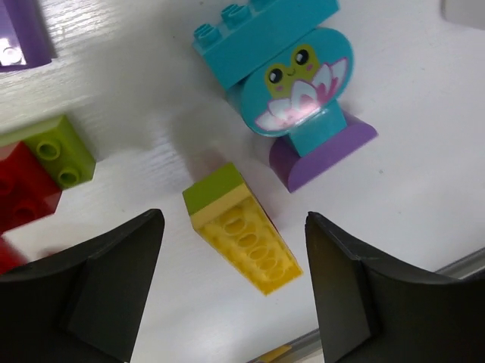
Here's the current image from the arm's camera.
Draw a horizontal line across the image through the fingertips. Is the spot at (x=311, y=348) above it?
Nope.
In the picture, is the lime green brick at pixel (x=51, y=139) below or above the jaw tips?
The lime green brick at pixel (x=51, y=139) appears above the jaw tips in the picture.
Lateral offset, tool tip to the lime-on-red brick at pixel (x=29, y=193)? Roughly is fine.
Best guess: 0.09 m left.
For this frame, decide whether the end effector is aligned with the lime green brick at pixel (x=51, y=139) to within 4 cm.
Nope
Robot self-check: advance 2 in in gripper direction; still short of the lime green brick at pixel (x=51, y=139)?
Nope
